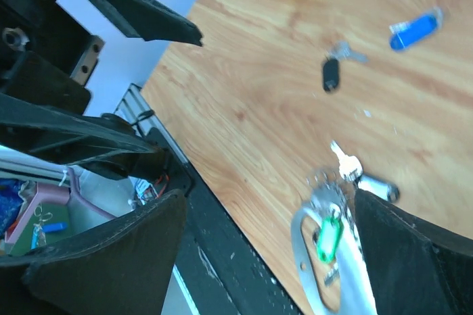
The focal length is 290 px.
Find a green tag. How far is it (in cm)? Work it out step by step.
Position in the image: (331, 224)
Opposite edges: (324, 262), (334, 217)
Size in the image = sqrt((334 - 324)**2 + (262 - 217)**2) = 46 px
True size ~ 4.8 cm
Distance = focal length * true size / size in the image = 290 * 4.8 / 46 = 30.3 cm
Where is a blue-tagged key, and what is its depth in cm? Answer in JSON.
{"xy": [413, 30], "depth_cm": 31.1}
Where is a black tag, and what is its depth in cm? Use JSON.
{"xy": [329, 72], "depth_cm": 36.4}
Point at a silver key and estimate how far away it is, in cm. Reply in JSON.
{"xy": [350, 163], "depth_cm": 31.9}
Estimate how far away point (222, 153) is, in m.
0.450
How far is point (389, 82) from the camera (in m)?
0.318
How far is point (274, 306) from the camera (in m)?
0.326
